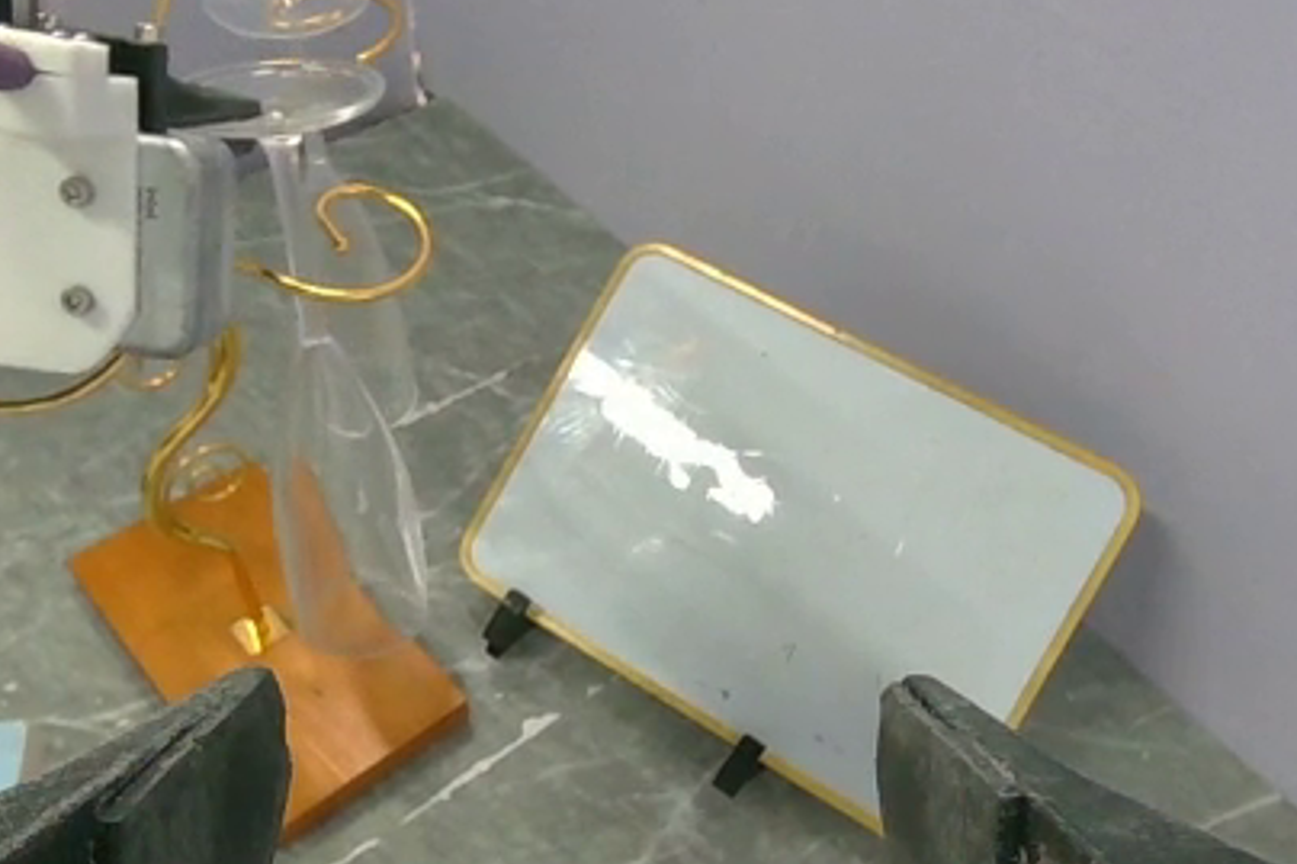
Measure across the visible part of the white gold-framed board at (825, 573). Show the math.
True size ≈ 29.9 cm
Edge pixels: (536, 410), (1039, 694)
Apparent size = √((1039 − 536)² + (694 − 410)²) = 578 px
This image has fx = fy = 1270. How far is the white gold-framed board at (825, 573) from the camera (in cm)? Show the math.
Distance = focal length × true size / apparent size = 1270 × 29.9 / 578 = 65.7 cm
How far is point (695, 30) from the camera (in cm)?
73.9
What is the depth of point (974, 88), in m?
0.605
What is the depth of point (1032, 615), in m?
0.608
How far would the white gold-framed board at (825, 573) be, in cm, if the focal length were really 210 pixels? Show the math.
Distance = focal length × true size / apparent size = 210 × 29.9 / 578 = 10.9 cm
